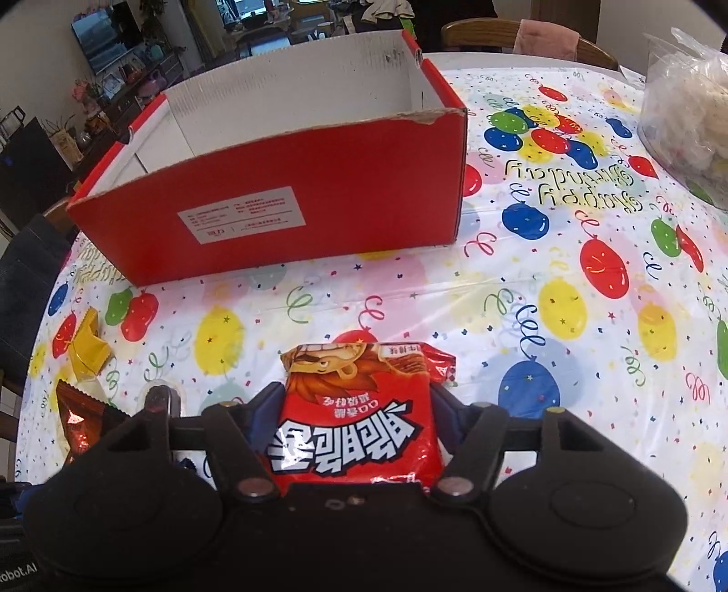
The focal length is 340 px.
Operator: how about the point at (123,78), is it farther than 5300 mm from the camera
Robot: No.
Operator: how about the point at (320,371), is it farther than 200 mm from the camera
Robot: No.
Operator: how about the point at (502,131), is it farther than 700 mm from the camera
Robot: No.
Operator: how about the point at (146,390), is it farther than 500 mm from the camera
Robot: No.
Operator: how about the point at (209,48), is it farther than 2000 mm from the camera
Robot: Yes.
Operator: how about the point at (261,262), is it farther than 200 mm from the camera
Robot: Yes.
